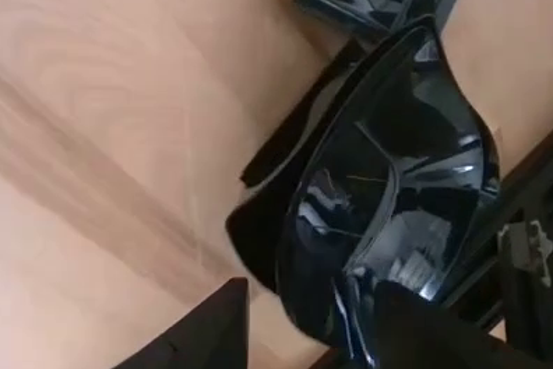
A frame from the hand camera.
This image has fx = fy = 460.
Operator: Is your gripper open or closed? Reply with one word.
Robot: Open
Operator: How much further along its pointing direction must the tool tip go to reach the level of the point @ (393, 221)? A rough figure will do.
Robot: About 5 centimetres
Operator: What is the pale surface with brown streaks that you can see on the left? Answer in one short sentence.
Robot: It is a surface with a wood-grain look, such as a tabletop or floor.
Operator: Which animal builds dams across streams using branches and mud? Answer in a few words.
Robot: The beaver
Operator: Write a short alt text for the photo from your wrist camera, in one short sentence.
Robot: Shiny dark curved object near gripper fingers above a light wood-grain surface.
